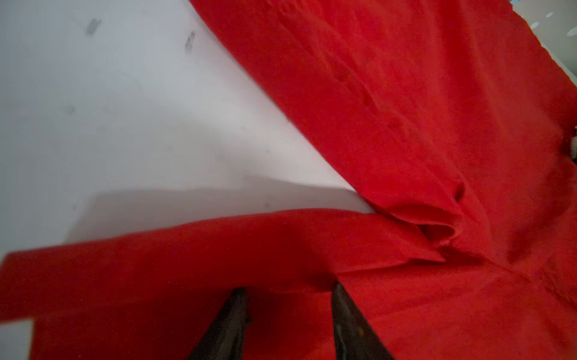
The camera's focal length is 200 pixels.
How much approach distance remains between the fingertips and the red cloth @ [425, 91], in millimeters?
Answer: 118 mm
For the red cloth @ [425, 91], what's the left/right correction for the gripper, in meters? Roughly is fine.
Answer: 0.12 m right
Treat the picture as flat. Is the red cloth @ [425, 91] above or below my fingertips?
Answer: above
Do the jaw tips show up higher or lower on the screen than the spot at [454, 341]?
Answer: higher
